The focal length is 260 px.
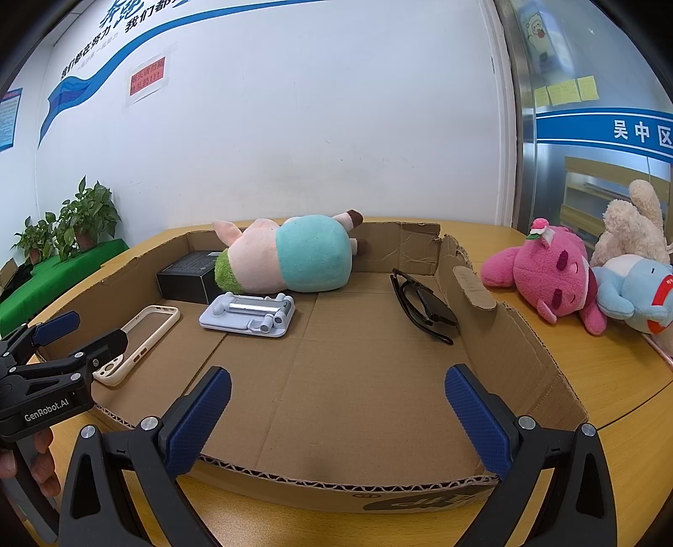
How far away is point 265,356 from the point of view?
0.766 ft

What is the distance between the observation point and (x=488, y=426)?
0.064m

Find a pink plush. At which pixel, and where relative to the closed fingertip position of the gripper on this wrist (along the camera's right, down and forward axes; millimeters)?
(551,278), offset (268, -53, 112)

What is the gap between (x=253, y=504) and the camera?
11.3cm

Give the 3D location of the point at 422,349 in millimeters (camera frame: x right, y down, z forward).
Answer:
(83, 56, 235)

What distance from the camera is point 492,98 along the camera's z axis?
56.7 cm

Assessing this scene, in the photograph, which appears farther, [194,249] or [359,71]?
[359,71]

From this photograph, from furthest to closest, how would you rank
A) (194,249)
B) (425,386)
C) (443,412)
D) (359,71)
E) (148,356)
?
(359,71)
(194,249)
(148,356)
(425,386)
(443,412)

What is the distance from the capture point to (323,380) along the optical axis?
207 millimetres

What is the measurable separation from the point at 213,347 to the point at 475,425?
24.4 centimetres

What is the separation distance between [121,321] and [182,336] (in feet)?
0.371

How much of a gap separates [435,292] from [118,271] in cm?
43.4

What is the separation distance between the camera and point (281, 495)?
98 millimetres

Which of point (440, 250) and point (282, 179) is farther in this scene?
point (282, 179)

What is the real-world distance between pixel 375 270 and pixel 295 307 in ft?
0.479

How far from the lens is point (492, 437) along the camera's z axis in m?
0.061

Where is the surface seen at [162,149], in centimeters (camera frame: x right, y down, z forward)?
(-69.4, -56.3, 73.7)

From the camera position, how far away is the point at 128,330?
258 mm
